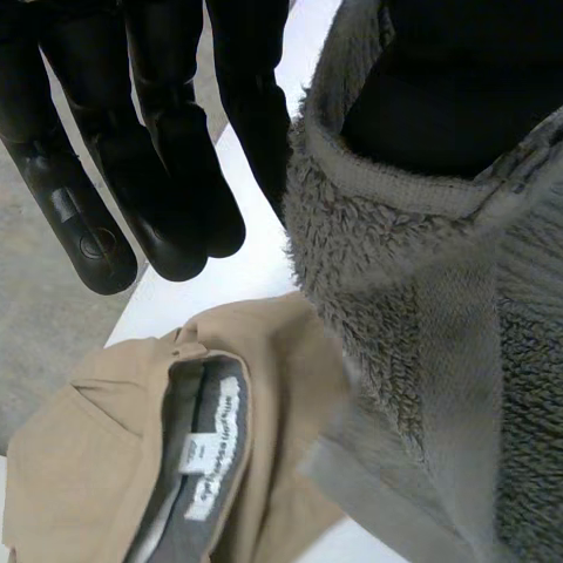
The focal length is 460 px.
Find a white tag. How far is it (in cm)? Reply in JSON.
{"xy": [202, 446], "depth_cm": 23.1}
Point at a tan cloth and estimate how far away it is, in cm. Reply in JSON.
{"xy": [87, 458], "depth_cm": 27.6}
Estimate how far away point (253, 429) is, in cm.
21.7
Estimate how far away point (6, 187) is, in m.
0.52
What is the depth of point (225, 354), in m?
0.23
